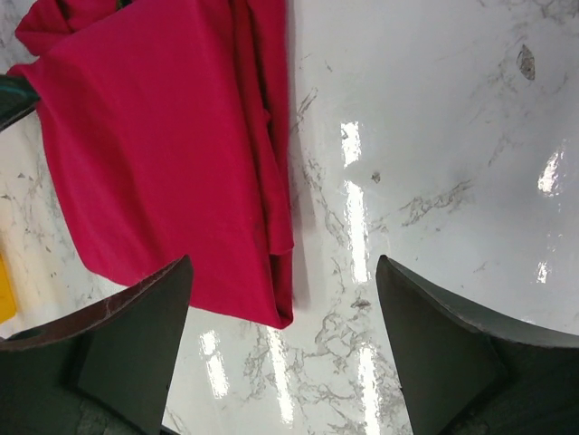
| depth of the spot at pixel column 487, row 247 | 17.4 cm. |
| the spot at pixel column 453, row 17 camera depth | 15.1 cm. |
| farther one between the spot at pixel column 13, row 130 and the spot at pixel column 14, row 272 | The spot at pixel column 14, row 272. |
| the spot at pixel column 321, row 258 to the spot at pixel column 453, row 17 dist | 14.4 cm. |
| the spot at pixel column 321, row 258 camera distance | 22.7 cm. |
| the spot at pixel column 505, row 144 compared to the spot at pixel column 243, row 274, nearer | The spot at pixel column 505, row 144. |
